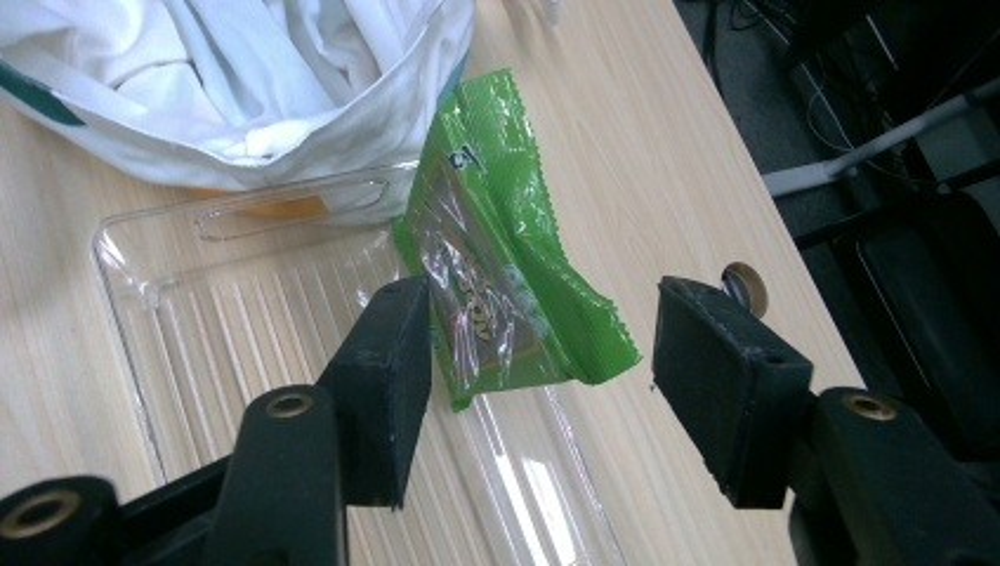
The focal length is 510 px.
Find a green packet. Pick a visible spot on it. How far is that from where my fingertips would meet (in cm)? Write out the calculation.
Where the fingertips would meet: at (539, 312), depth ≈ 11.2 cm
Green packet: at (529, 328), depth ≈ 18.1 cm
Ahead = object depth - fingertip depth = 18.1 - 11.2 = 6.9 cm
Right of the fingertips ≈ 0.2 cm
Down from the fingertips ≈ 1.0 cm
Straight-line distance = sqrt(ahead^2 + right^2 + down^2) = sqrt(6.9^2 + 0.2^2 + 1.0^2) = 7.0 cm
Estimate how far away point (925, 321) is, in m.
0.831
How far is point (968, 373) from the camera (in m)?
0.827
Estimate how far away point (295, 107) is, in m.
0.298
